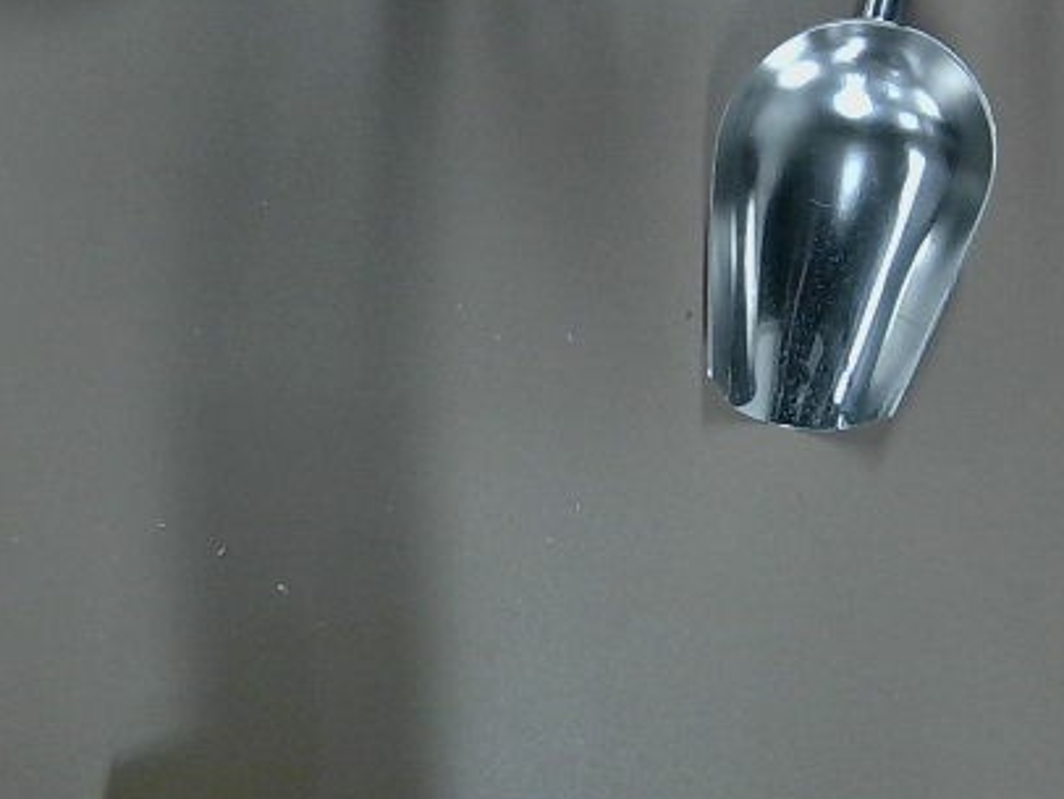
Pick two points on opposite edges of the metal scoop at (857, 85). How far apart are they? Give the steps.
Real size: about 8.2 cm
Opposite edges: (770, 52), (993, 136)
Apparent size = sqrt((993 - 770)^2 + (136 - 52)^2) = 238 px
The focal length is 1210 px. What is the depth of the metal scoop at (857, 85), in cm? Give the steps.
Depth = focal length * real size / apparent size = 1210 * 8.2 / 238 = 41.7 cm
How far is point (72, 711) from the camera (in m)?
0.450
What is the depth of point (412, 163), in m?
0.458
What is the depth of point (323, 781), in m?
0.449
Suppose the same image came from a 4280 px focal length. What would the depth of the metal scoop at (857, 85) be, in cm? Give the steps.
Depth = focal length * real size / apparent size = 4280 * 8.2 / 238 = 147.5 cm
